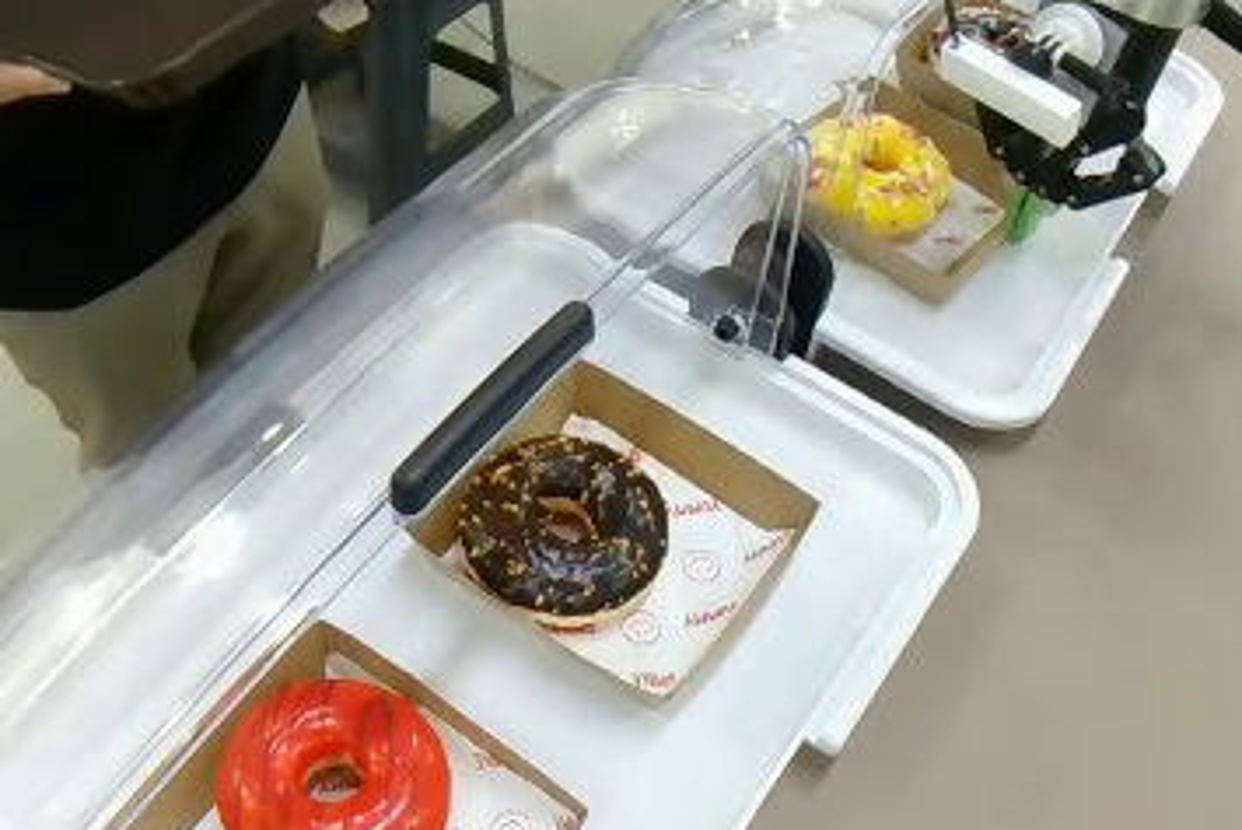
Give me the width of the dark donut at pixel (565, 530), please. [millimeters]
91 mm
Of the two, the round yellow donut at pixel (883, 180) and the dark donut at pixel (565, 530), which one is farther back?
The round yellow donut
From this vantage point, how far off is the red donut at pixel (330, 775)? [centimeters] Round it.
48 cm
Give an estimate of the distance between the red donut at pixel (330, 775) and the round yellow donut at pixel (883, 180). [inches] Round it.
18 in
